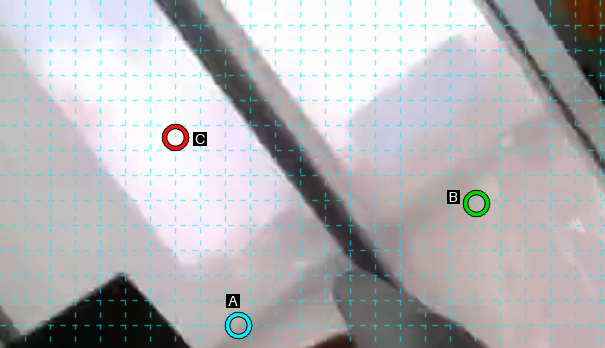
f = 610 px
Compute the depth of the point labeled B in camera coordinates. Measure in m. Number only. 1.69
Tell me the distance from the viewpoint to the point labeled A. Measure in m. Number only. 1.98
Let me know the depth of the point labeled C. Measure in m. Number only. 1.94
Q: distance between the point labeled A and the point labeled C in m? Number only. 0.63
